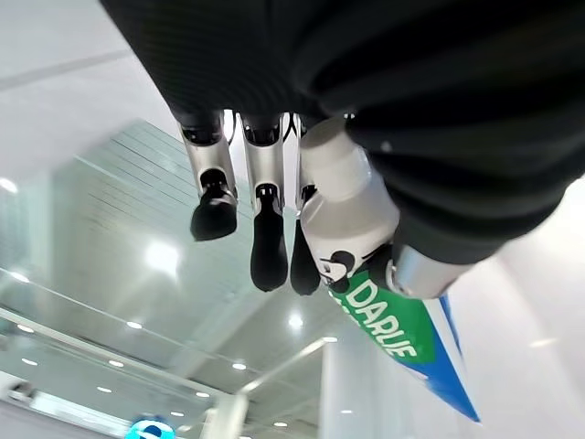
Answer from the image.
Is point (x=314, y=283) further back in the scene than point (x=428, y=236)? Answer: Yes
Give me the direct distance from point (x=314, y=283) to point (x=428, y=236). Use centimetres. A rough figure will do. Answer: 7
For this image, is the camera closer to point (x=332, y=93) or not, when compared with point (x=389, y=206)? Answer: Yes
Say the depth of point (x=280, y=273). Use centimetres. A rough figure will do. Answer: 13
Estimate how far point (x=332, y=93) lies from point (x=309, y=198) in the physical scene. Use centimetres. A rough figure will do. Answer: 5
